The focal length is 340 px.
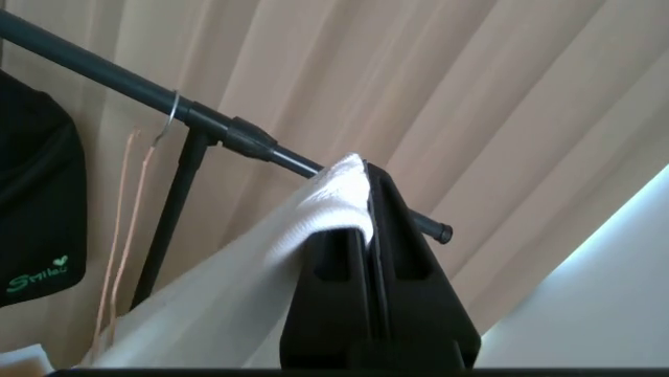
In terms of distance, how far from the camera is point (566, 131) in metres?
0.838

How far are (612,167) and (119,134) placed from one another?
48.28 inches

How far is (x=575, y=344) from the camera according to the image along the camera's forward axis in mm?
911

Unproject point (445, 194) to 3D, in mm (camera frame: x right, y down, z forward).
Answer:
(313, 11, 928)

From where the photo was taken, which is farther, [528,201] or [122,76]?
[528,201]

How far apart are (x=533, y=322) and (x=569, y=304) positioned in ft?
0.396

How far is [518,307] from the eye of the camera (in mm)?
1099

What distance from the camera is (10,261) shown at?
0.570m

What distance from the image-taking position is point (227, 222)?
0.950m

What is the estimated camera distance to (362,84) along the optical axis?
76.9 cm

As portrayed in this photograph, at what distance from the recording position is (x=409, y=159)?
2.845ft

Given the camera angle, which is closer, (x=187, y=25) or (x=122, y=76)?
(x=122, y=76)

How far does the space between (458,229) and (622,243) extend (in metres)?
0.427

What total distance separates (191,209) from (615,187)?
1.128 m

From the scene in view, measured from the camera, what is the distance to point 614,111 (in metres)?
0.807

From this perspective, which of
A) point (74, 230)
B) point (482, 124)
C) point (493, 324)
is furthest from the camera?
point (493, 324)

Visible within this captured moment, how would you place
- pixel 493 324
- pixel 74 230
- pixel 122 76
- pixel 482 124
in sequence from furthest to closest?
pixel 493 324
pixel 482 124
pixel 74 230
pixel 122 76

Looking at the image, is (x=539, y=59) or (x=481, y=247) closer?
(x=539, y=59)

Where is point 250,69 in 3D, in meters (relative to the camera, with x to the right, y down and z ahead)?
(-0.179, -0.263, 0.730)

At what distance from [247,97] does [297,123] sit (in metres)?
0.128

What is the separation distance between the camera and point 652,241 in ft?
2.746

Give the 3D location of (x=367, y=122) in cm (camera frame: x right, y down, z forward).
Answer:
(8.5, -16.5, 81.4)

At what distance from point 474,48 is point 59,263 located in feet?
3.217
